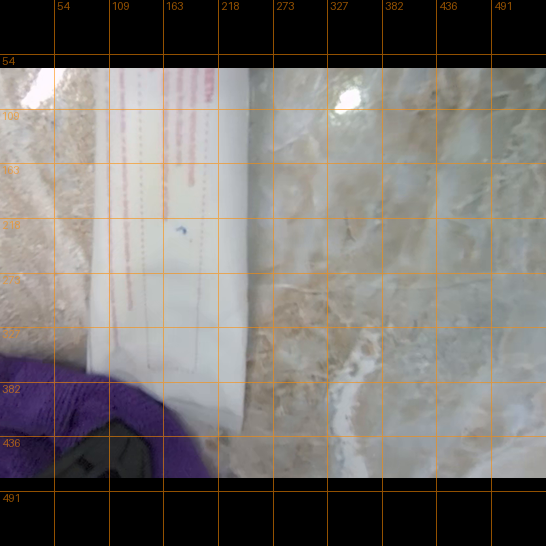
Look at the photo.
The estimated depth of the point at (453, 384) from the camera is 134 millimeters.
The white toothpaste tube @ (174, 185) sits 102 millimeters from the camera.
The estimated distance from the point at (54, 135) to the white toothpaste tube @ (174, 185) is 39 millimeters.
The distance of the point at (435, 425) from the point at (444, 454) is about 9 millimeters.
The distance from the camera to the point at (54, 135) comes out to 107 millimeters.
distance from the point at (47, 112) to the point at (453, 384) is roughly 127 millimeters
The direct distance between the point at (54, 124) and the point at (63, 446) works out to 88 millimeters.
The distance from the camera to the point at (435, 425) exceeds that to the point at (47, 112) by 34 millimeters.
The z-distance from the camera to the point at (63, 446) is 129 millimeters.
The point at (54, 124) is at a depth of 106 millimeters.
